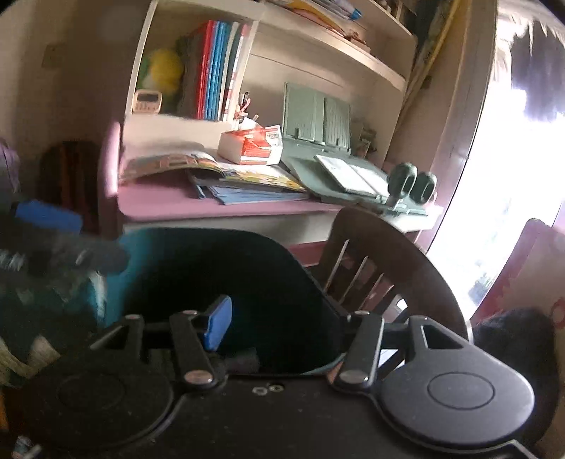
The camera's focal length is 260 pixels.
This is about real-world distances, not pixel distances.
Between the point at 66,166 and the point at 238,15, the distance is 65.9 cm.
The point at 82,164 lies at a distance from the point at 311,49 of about 92.5 cm.
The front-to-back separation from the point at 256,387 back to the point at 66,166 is 52.1 cm.
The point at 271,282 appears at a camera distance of 35.5 cm.
